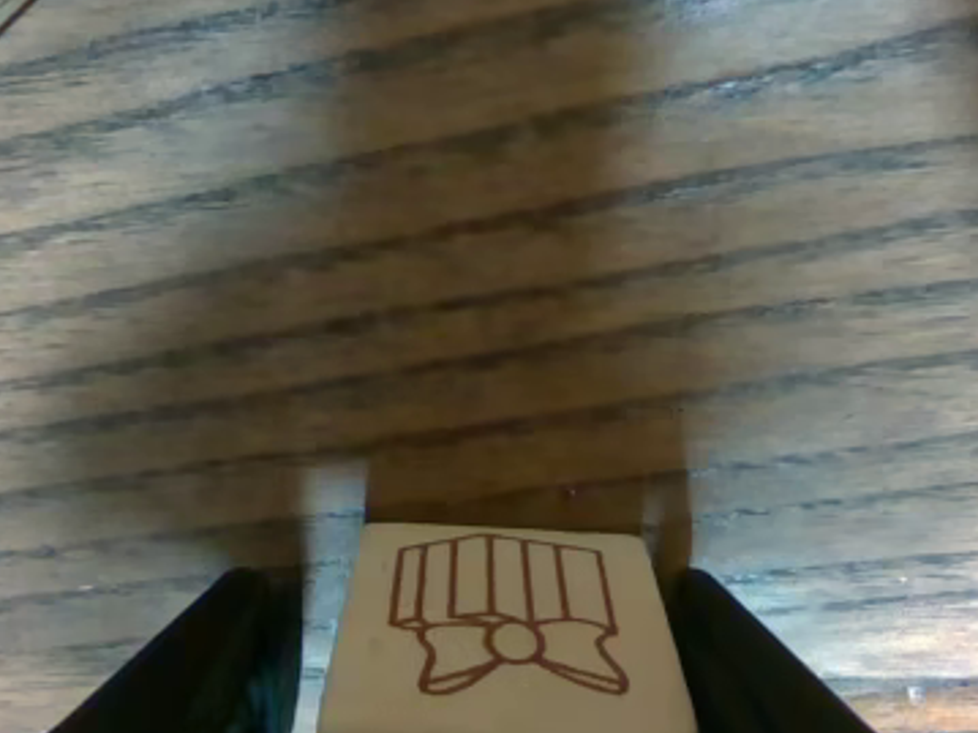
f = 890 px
Check the wrist cam and decide if the hand goes up or down to aim at the reddish drawing at pixel (x=497, y=595).
a: up b: down
Answer: a
how much left or right till im lined up with the reddish drawing at pixel (x=497, y=595)
In millimetres, please.
Answer: 6 millimetres to the right
I need to line up with the cube at pixel (x=505, y=682). How far sideways in millimetres?
Answer: 6 millimetres to the right
